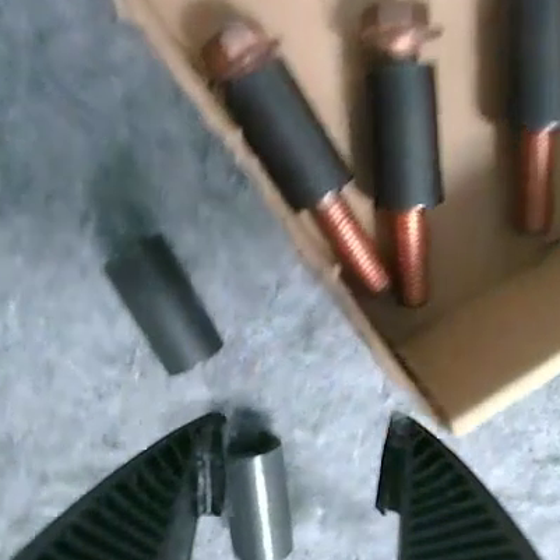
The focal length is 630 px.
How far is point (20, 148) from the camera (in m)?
0.167
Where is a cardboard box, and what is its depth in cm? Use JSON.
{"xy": [520, 307], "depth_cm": 15.5}
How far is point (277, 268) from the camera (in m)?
0.177
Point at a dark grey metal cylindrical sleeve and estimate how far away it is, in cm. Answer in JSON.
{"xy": [266, 102], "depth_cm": 14.9}
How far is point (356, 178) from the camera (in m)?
0.171
